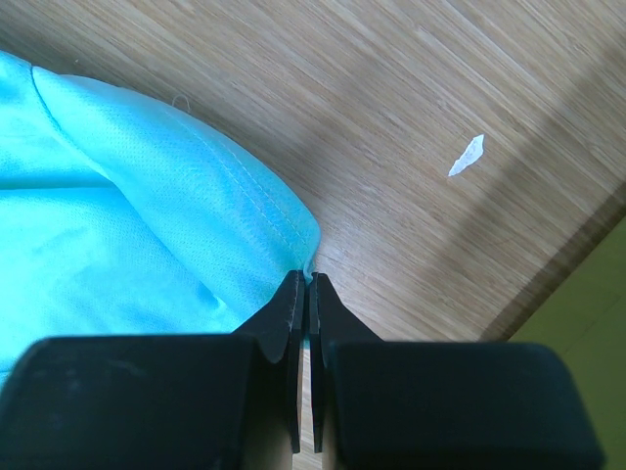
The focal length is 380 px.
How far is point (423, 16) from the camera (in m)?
0.202
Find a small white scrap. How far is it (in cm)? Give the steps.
Location: (467, 157)
Edge pixels: (455, 175), (483, 138)
Span in the image = √((483 - 455)² + (175 - 138)²) = 46 px
True span ≈ 2.6 cm
Distance from the camera = focal length × true span / span in the image = 380 × 2.6 / 46 = 21.5 cm
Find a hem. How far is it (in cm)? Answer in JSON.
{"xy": [256, 194], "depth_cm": 16.1}
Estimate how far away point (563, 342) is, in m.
0.192
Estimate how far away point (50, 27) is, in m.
0.190
